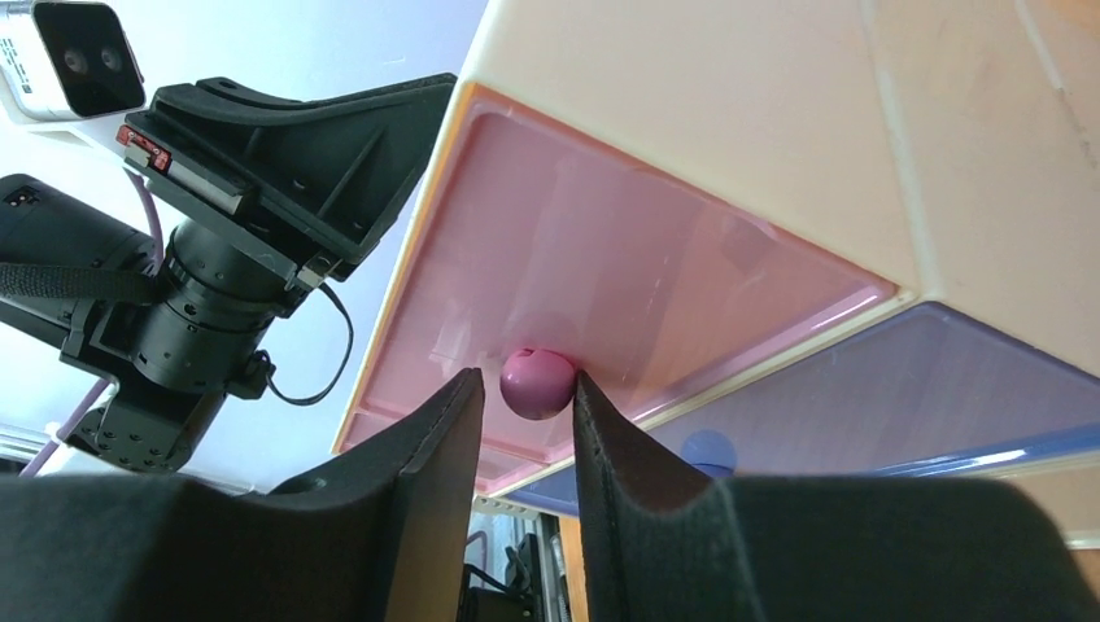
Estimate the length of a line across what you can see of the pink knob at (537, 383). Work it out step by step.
Actual size: about 1.8 cm
Edge pixels: (534, 419), (540, 349)
Apparent size = sqrt((540 - 534)^2 + (419 - 349)^2) = 70 px
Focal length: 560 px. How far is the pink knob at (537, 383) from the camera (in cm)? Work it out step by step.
Depth = focal length * actual size / apparent size = 560 * 1.8 / 70 = 14.4 cm
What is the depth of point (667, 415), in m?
0.15
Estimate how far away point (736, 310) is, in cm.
11.3
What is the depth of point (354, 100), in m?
0.23
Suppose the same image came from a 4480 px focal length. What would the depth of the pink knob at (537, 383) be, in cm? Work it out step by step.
Depth = focal length * actual size / apparent size = 4480 * 1.8 / 70 = 115.2 cm
